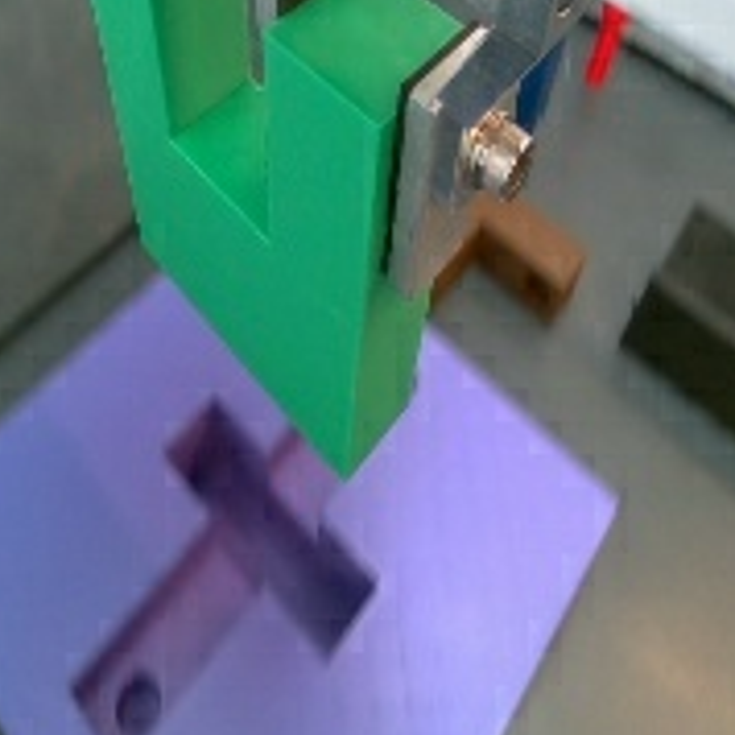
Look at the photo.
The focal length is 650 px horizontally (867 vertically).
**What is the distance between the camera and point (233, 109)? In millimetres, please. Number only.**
192

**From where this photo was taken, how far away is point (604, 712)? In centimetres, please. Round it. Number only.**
32

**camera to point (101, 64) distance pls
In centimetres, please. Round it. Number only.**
39

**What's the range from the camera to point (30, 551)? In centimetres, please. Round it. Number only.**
26

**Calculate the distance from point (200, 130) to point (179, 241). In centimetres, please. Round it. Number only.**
4

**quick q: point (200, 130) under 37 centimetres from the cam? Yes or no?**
Yes

